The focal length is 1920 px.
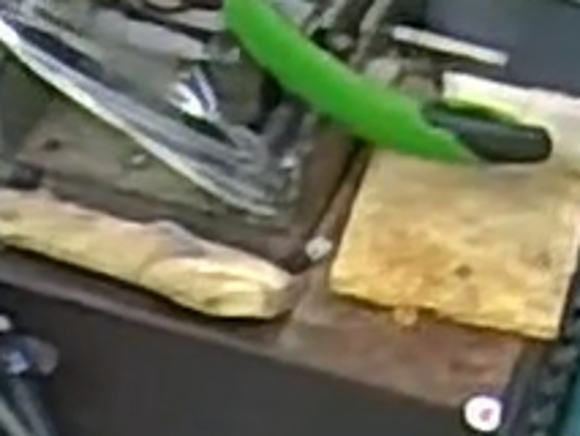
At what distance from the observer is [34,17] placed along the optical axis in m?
0.366

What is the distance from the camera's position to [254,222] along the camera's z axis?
0.358m

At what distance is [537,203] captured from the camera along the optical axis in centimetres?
35.5

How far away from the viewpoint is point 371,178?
1.181 feet

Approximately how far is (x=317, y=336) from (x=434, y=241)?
0.091ft

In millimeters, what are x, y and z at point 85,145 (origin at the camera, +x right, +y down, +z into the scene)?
(-40, -14, 374)

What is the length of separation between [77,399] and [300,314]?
5.9 cm

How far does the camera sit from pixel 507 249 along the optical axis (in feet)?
1.141

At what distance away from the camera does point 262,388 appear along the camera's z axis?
14.58 inches

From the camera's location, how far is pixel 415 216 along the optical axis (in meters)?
0.353

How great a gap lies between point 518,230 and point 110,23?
9.1cm

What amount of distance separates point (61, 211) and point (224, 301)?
39mm

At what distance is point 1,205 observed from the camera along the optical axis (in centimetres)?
35.8

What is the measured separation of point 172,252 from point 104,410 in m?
0.051

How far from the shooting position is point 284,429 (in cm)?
37.1

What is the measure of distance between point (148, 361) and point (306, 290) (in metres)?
0.043

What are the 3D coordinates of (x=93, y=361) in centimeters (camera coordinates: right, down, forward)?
(-3.9, 2.8, 37.8)

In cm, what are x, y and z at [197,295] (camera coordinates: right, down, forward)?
(-1.6, 1.4, 34.1)
